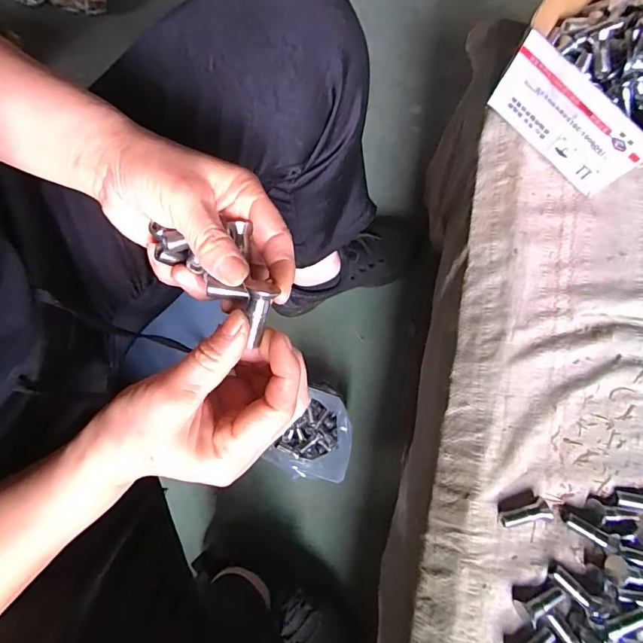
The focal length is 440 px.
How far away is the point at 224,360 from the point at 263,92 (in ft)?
0.632

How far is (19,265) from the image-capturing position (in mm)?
295

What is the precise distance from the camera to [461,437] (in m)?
0.366

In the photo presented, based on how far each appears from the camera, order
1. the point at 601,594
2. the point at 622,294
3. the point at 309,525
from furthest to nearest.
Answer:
1. the point at 309,525
2. the point at 622,294
3. the point at 601,594

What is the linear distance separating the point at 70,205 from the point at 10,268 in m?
0.084

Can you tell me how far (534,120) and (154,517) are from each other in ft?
1.484

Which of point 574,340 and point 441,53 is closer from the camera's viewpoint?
point 574,340

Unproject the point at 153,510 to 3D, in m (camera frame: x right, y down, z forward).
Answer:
(-0.131, 0.148, 0.347)

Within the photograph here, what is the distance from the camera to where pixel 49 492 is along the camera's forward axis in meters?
0.227

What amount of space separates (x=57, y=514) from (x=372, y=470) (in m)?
0.489

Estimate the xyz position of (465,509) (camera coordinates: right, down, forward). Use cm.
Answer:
(11.2, 14.7, 34.7)

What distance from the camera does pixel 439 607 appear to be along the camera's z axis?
0.344 metres

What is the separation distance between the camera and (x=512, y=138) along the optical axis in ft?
1.339

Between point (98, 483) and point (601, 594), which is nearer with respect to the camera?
point (98, 483)

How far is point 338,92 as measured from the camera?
0.318 metres

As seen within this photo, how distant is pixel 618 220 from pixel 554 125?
103 millimetres

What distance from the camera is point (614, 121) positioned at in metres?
0.328

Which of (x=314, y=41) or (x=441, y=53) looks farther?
(x=441, y=53)

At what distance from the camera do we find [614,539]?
0.333m

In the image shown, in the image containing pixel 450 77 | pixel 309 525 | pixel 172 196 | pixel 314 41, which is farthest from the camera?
pixel 450 77

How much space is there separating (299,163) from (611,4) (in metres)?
0.312

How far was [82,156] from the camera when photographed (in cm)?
24.4

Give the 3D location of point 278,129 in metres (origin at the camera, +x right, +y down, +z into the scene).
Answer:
(-0.031, -0.139, 0.320)
